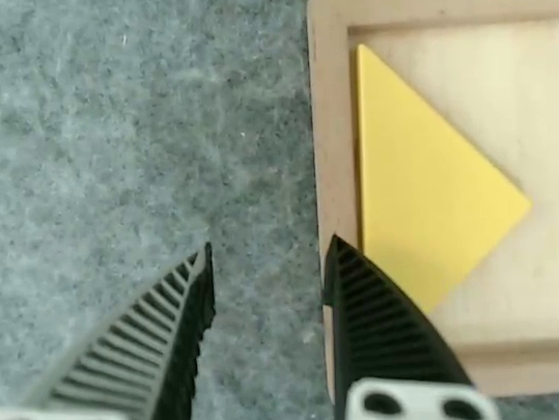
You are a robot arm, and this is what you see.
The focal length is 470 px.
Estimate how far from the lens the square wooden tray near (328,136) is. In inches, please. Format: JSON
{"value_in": 5.3}
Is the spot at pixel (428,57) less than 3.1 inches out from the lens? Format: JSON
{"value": false}
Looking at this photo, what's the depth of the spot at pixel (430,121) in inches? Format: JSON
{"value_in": 5.2}
